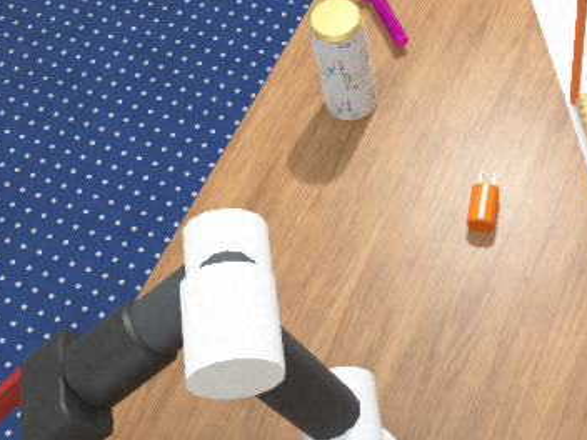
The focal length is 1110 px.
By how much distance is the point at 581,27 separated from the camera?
3.275 feet

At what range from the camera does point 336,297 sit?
103.8cm

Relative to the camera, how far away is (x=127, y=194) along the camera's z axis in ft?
6.963

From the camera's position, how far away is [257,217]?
2.527 ft

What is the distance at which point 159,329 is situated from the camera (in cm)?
76.6

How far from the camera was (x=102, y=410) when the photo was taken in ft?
2.638

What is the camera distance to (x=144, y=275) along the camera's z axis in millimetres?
2027

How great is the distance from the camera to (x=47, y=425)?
2.555 feet

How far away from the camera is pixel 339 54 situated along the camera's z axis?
1.040 metres
